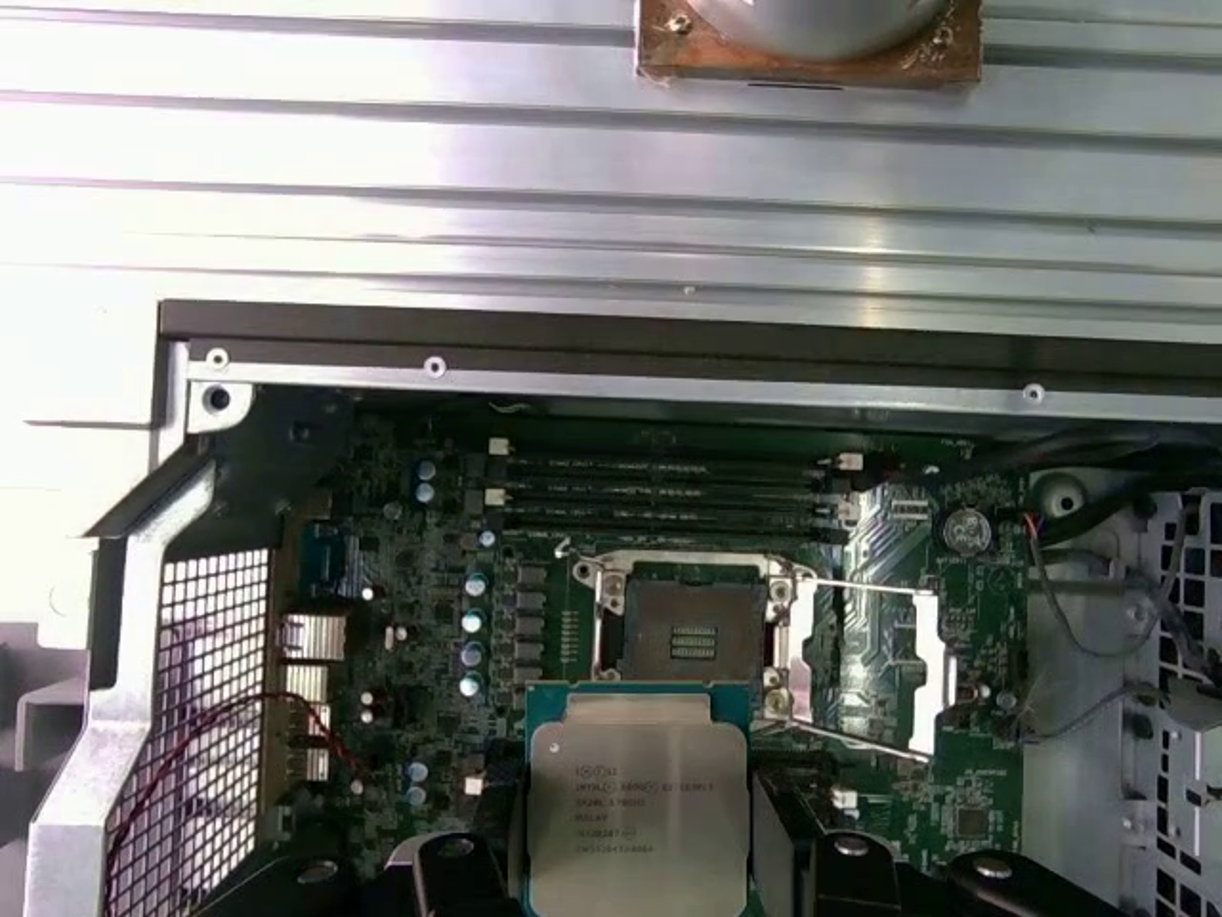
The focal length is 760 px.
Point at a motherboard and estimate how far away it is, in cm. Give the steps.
Position in the image: (503, 549)
Endpoints: (281, 636), (1024, 636)
Span in the image = 1024 - 281 = 743 px
Physical span ~ 30.5 cm
Depth = focal length * physical span / span in the image = 760 * 30.5 / 743 = 31.2 cm
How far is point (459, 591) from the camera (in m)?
0.317
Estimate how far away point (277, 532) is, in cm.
28.5
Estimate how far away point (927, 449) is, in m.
0.323
